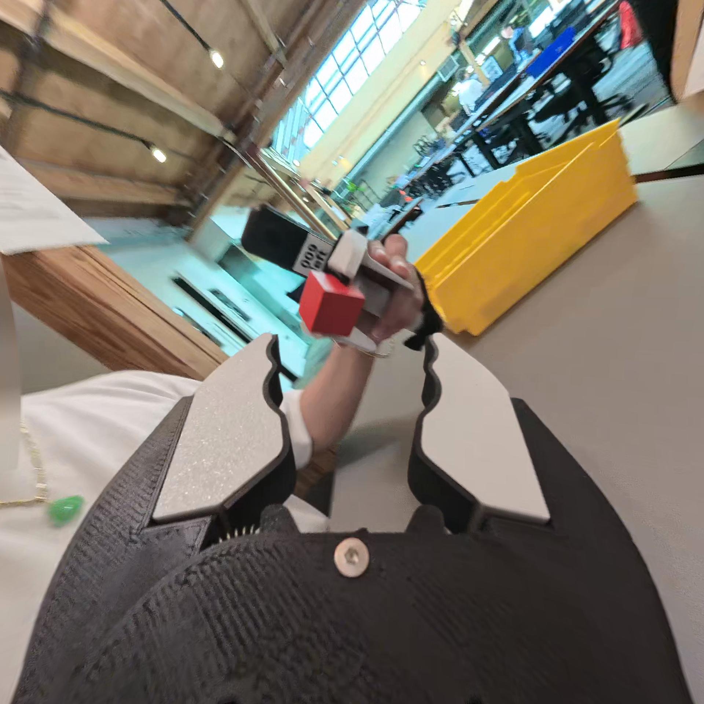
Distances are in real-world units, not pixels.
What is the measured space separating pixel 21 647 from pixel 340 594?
329 millimetres

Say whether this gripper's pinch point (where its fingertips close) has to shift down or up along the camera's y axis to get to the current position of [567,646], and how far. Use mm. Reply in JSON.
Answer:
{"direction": "down", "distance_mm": 48}

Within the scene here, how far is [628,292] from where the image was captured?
0.291 m

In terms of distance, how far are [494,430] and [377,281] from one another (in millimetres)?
186

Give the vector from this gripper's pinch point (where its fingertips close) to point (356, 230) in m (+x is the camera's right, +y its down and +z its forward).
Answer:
(0.003, -0.077, 0.060)

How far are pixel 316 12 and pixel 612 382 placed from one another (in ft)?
18.875

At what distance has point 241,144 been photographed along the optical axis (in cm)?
449.3

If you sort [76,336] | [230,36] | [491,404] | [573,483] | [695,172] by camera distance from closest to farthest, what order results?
1. [573,483]
2. [491,404]
3. [695,172]
4. [76,336]
5. [230,36]

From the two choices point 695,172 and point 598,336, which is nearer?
point 598,336

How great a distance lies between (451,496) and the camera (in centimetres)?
6.6

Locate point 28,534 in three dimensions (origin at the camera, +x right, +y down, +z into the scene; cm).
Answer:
(-26.7, 15.0, 24.4)

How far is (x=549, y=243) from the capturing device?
0.384 metres

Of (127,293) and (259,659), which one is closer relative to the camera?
(259,659)

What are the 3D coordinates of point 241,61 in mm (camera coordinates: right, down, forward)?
(-1395, -3680, 3741)

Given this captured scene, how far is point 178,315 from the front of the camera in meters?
0.915

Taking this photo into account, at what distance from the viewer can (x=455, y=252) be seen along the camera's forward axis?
571 millimetres

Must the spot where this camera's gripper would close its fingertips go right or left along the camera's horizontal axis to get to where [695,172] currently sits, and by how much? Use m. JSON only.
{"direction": "right", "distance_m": 0.412}

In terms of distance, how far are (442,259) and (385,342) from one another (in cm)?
21.4

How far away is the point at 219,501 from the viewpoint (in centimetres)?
6.2

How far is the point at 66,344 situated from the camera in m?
0.813

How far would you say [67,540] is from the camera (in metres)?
0.252

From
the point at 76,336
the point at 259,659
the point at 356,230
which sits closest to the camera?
the point at 259,659

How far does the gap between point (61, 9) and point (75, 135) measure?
1054 millimetres

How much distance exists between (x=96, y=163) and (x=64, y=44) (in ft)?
5.163

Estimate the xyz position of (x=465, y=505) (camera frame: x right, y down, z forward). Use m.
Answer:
(0.024, 0.033, 0.064)

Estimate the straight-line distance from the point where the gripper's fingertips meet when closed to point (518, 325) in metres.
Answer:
0.318

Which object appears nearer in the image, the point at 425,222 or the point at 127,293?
the point at 127,293
